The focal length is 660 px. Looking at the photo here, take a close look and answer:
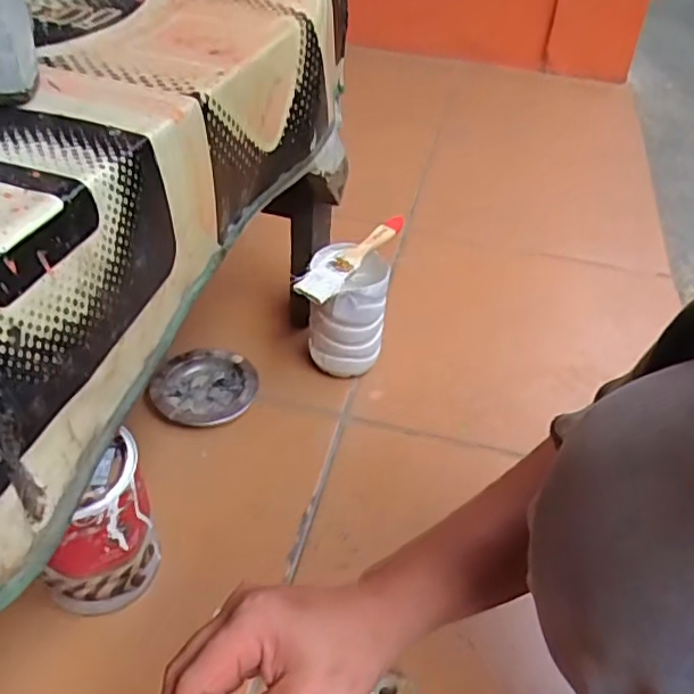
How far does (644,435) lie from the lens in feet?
0.672

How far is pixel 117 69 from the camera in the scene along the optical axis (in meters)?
0.416

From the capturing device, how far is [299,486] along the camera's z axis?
678 mm

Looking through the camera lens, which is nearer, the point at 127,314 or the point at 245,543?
the point at 127,314

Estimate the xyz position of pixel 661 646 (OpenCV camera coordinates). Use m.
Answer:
(0.090, 0.086, 0.188)

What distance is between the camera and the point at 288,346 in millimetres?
769

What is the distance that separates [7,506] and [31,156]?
17.0 cm

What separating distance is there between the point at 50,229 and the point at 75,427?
0.308 feet

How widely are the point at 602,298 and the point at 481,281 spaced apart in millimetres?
186

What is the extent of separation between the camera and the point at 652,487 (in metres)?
0.191

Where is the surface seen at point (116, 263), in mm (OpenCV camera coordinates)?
(-118, -43, 337)

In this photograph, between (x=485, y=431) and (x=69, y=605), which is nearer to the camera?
(x=69, y=605)

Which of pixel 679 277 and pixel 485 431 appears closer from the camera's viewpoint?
pixel 485 431

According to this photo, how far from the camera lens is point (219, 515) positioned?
652 mm

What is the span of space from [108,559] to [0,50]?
0.360 meters

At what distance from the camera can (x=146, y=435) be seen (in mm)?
644

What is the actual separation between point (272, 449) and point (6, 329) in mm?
439

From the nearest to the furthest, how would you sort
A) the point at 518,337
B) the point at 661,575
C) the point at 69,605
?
the point at 661,575 < the point at 69,605 < the point at 518,337

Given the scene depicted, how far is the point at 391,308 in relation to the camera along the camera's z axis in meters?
0.848

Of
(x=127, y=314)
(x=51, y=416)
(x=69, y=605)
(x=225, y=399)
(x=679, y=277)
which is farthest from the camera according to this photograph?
(x=679, y=277)

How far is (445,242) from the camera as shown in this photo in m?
1.026

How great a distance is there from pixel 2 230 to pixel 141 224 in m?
0.087

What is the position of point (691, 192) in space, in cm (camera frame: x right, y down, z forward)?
(66.8, -29.9, 127.8)
